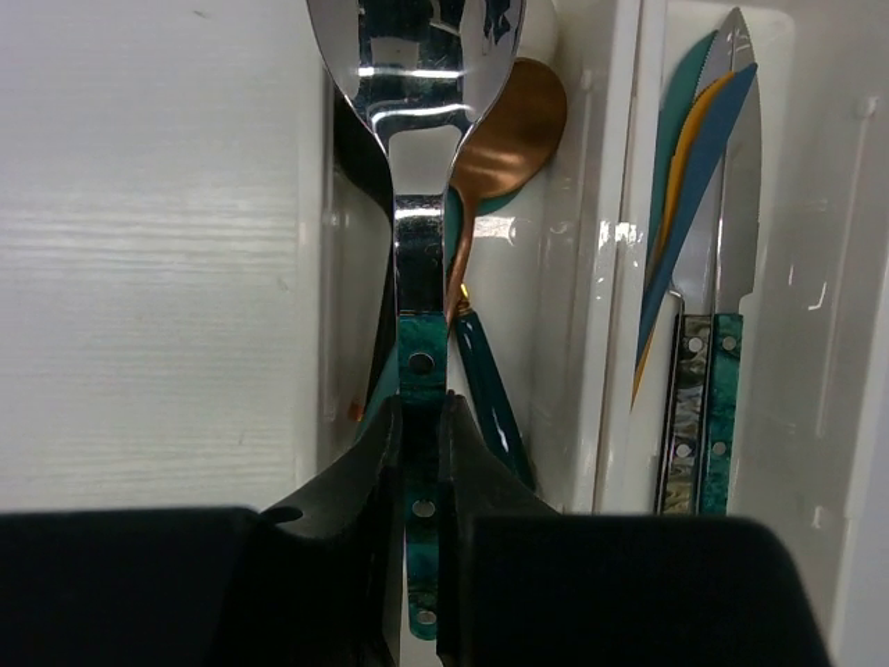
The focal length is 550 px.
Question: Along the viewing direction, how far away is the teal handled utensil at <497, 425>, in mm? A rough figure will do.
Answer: 227

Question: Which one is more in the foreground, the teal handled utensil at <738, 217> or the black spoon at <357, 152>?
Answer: black spoon

